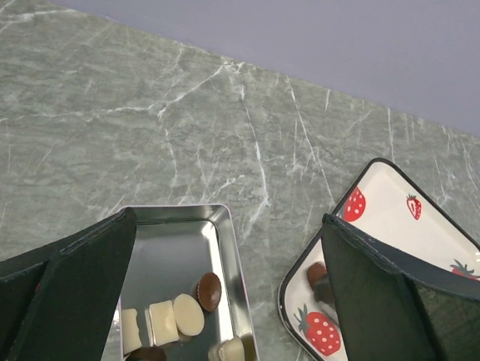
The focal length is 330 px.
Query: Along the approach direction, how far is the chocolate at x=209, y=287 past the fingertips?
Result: 4.4 cm
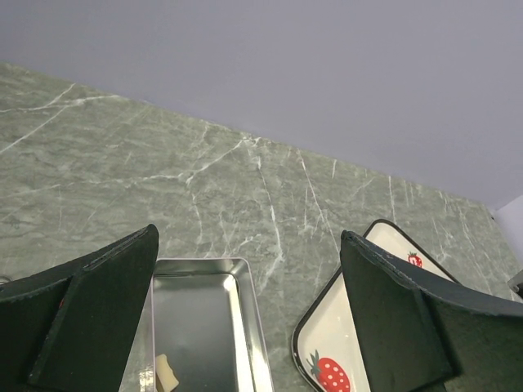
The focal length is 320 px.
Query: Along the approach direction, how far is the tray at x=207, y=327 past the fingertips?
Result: 3.9 cm
